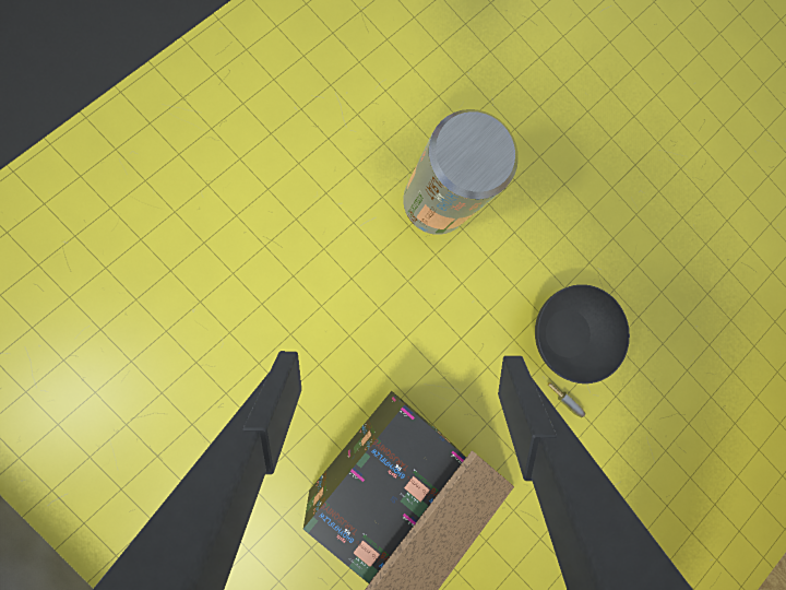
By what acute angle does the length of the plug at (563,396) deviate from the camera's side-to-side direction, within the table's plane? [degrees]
About 42 degrees.
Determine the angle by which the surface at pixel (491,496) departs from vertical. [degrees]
About 45 degrees.
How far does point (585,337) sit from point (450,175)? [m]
About 0.238m.
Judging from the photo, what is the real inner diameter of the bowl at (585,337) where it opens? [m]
About 0.090m.
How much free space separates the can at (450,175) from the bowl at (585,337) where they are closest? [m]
About 0.106m.
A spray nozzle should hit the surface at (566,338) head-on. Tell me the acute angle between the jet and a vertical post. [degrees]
About 0 degrees.
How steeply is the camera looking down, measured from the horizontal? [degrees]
About 81 degrees.
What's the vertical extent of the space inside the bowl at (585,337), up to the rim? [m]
About 0.028m.
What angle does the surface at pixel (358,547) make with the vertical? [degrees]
About 90 degrees.
